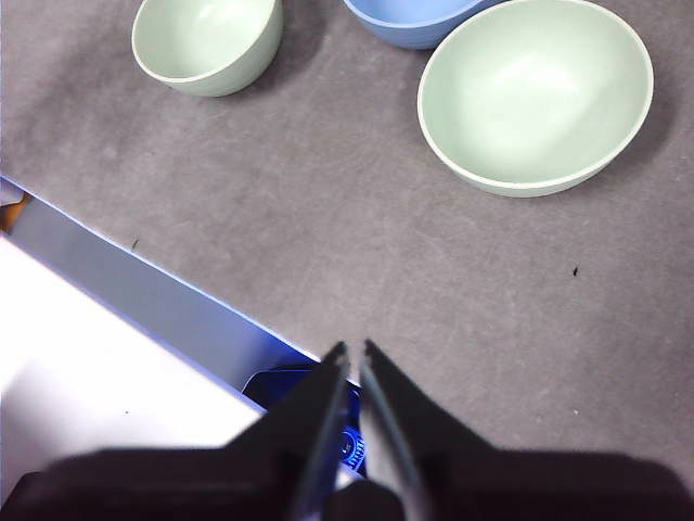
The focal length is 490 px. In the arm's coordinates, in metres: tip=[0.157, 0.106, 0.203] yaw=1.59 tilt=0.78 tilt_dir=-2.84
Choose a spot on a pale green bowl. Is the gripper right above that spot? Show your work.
Pale green bowl: pixel (205, 42)
Going straight down, the gripper lands at: (432, 408)
Offset right in the picture ≈ -0.194 m
Offset up in the picture ≈ 0.328 m
Picture right, in the arm's axes = (cos(yaw), sin(yaw)) = (cos(1.59), sin(1.59)) = (-0.019, 1.000)
Picture up, in the arm's axes = (-sin(yaw), cos(yaw)) = (-1.000, -0.019)
Move = offset right · picture right + offset up · picture up = -0.194 · (-0.019, 1.000) + 0.328 · (-1.000, -0.019) = (-0.324, -0.200) m
New position = tip + move = (0.157, 0.106) + (-0.324, -0.200) = (-0.167, -0.094) m
Distance to move = √((-0.324)² + (-0.200)²) = 0.381 m
Lined up (within 0.02 m)? 0.381 ≥ 0.02, so no
